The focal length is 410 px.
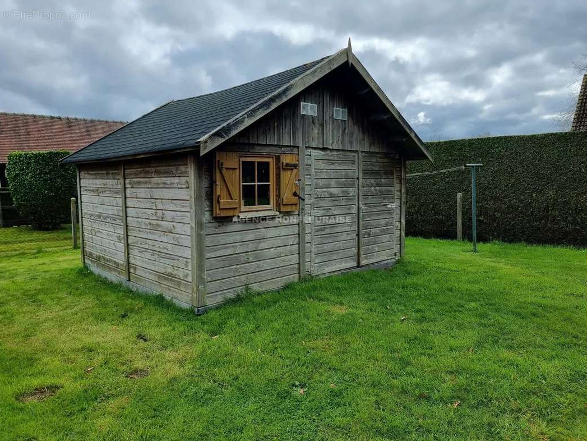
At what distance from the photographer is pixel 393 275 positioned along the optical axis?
8551mm

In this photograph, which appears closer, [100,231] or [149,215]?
[149,215]

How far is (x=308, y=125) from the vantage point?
7.50 m

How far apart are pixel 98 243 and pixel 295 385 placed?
21.5ft

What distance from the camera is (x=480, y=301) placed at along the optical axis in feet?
22.2

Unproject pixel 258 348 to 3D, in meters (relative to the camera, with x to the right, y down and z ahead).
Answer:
(-0.43, 1.55, 4.96)

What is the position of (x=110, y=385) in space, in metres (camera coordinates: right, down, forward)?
(-1.88, 1.69, 4.18)

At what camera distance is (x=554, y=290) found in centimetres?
731

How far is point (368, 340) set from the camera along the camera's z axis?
16.9ft

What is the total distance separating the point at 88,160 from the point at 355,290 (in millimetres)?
5989

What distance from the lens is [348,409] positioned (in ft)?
12.1

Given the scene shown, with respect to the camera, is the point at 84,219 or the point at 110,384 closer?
the point at 110,384

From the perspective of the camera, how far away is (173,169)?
20.9ft

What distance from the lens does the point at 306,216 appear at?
7.69m

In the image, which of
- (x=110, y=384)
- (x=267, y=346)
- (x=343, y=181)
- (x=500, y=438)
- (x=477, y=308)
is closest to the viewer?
(x=500, y=438)

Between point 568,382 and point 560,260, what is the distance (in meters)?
7.02

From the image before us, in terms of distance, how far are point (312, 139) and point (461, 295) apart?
3.83m

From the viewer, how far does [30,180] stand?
15191 mm

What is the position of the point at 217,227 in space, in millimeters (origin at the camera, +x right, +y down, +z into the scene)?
(-1162, 107, 6241)

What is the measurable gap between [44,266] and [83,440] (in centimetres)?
809

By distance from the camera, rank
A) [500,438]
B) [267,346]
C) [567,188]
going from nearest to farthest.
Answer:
[500,438] → [267,346] → [567,188]

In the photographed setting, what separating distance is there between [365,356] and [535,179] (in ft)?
33.1

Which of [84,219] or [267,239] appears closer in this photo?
[267,239]
